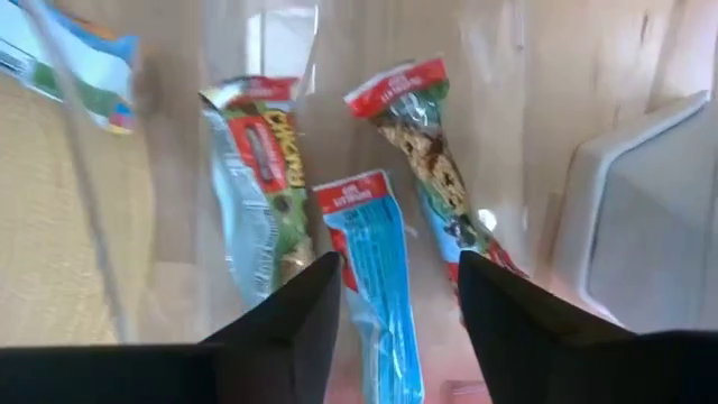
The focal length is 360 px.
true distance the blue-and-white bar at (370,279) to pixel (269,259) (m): 0.043
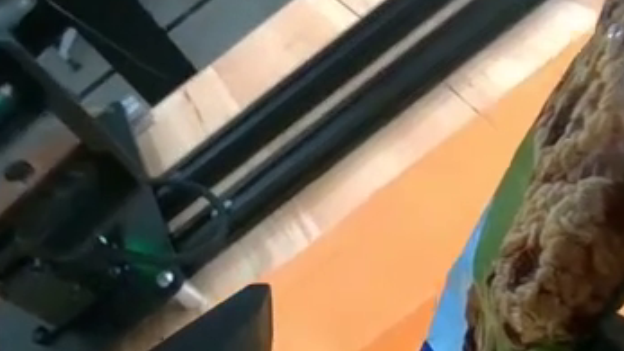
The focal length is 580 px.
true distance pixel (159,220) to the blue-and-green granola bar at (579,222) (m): 0.295
